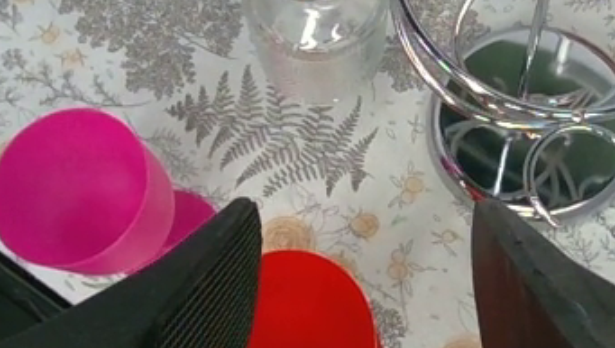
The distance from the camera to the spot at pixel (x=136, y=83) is 60.2 cm.
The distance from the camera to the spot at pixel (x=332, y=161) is 56.0 cm.
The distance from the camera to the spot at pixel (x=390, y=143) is 55.7 cm.
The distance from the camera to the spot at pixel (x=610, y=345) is 7.9 cm.
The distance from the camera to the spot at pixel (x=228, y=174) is 57.1 cm.
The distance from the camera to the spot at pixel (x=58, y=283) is 56.9 cm.
